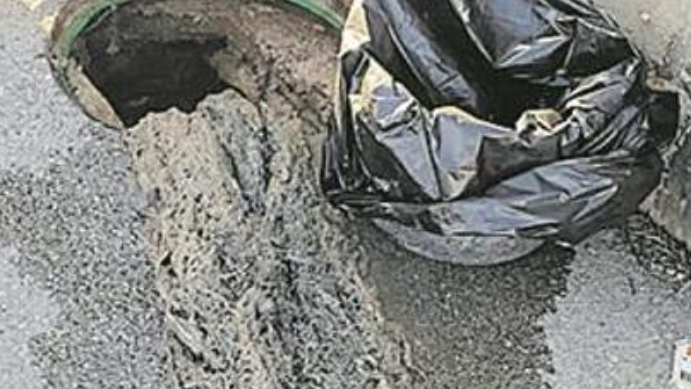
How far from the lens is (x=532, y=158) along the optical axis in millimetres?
2297

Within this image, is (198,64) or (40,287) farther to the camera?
(198,64)

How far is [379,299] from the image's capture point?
2427 mm

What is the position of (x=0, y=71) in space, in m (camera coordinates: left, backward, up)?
(0.64, -2.73, 0.23)

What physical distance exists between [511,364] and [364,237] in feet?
1.10

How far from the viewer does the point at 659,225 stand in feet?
8.66

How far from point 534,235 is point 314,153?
1.52ft

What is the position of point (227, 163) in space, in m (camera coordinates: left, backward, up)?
(0.20, -2.55, 0.05)

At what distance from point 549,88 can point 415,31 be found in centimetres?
24

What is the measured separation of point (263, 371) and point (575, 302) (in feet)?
1.86

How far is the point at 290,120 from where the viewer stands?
2.75 metres

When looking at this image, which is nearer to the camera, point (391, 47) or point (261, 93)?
point (391, 47)

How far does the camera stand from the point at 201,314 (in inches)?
91.5

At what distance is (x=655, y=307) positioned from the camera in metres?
2.50

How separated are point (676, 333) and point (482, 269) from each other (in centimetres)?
33

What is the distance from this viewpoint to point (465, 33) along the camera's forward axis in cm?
247

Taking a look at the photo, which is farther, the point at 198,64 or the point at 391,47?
the point at 198,64

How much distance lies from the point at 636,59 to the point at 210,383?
2.76ft

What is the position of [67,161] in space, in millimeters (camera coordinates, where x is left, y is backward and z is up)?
(482, -2571, 56)

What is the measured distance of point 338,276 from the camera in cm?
243

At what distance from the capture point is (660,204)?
2.62 m
